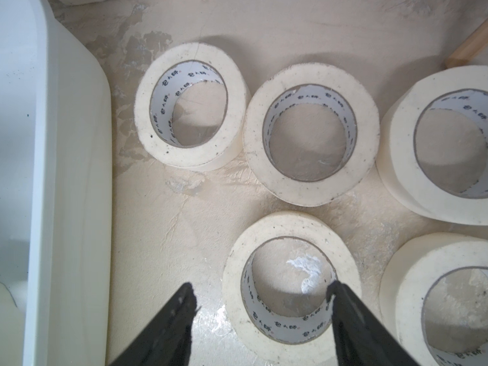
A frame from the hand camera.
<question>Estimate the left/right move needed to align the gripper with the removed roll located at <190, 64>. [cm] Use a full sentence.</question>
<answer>The left-right offset of the removed roll located at <190, 64> with respect to the end effector is 7.4 cm left.</answer>
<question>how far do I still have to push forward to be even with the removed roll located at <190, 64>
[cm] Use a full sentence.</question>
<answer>The gripper's remaining advance to be level with the removed roll located at <190, 64> is 17.6 cm.</answer>
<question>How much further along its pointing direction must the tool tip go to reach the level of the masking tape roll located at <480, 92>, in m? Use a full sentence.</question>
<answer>Along the gripper's pointing direction, the masking tape roll located at <480, 92> lies ahead of the fingertips by 0.119 m.</answer>
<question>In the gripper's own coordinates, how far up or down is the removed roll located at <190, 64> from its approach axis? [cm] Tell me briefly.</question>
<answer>Move 8.1 cm up.</answer>
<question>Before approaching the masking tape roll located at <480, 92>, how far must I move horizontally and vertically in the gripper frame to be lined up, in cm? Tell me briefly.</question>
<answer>Move the gripper 16.9 cm right and 6.4 cm up.</answer>
